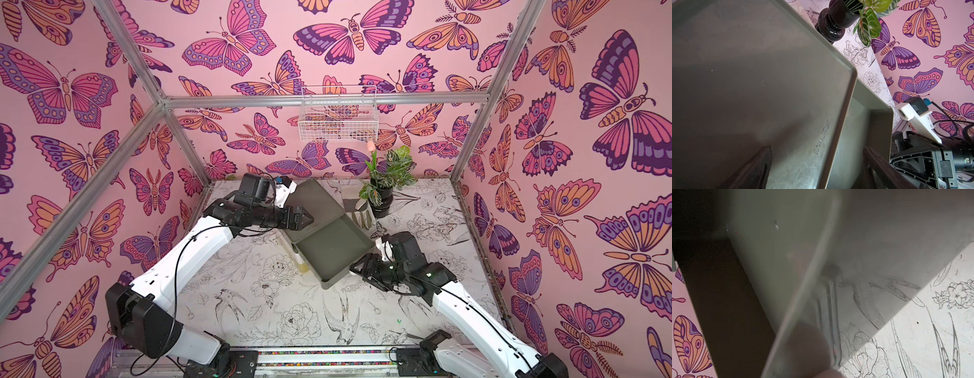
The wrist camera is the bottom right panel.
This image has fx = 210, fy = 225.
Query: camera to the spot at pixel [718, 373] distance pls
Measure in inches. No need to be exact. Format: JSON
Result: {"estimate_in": 7}
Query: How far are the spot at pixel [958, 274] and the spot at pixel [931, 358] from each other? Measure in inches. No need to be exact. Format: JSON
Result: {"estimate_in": 4}
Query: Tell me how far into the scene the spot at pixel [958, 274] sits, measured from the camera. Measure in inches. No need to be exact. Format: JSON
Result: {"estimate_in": 8}
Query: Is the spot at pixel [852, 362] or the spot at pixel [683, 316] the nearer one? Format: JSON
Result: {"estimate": "spot at pixel [852, 362]"}
